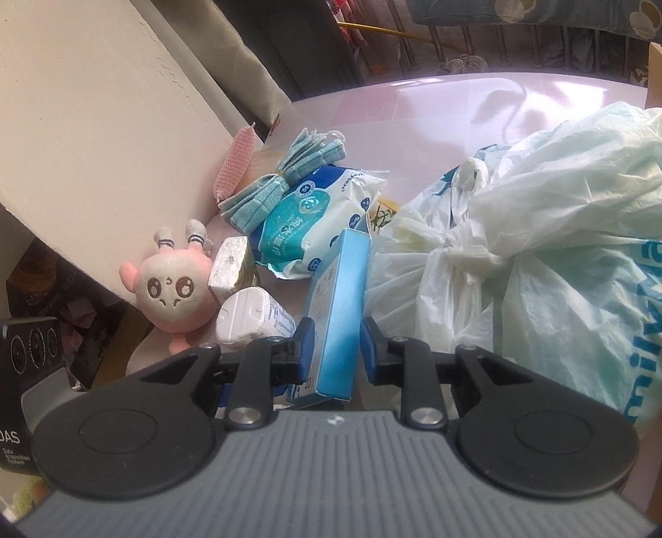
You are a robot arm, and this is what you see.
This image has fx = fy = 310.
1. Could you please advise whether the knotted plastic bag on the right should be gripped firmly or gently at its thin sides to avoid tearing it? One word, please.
Gently
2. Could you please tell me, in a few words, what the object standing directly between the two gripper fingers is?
A light blue box
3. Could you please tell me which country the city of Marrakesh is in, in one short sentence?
Marrakesh is in Morocco.
4. hey which is further back, the wet wipes pack near (314, 219) or the surface at (593, 212)
the wet wipes pack near (314, 219)
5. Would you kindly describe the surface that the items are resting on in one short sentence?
The items are on a smooth, pale pinkish tabletop with sunlight falling across it.
6. Is the pink table near (413, 106) nearer the camera than the pink plush toy near (169, 286) is?
no
